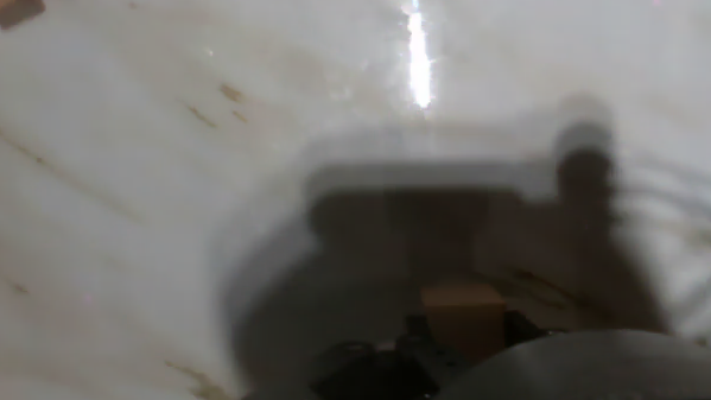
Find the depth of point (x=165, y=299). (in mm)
260

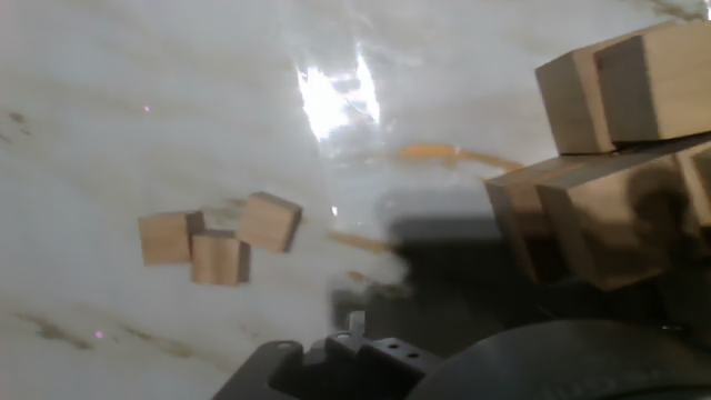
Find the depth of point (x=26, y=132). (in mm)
341

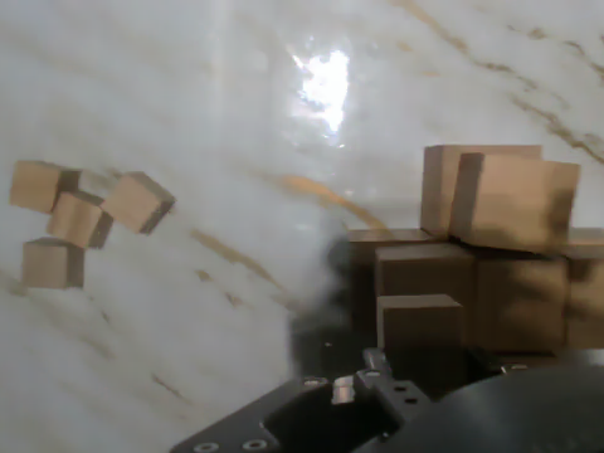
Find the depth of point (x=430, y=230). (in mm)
352

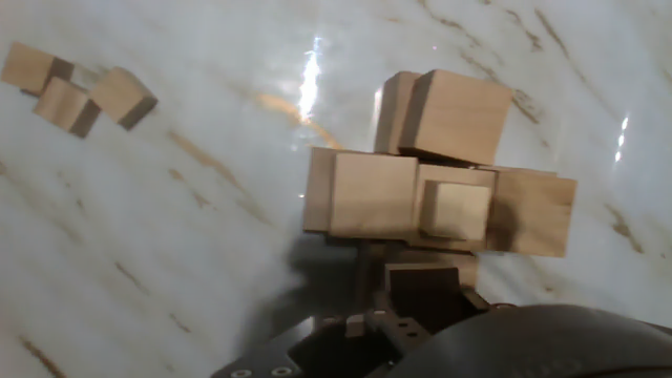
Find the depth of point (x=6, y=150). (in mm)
365

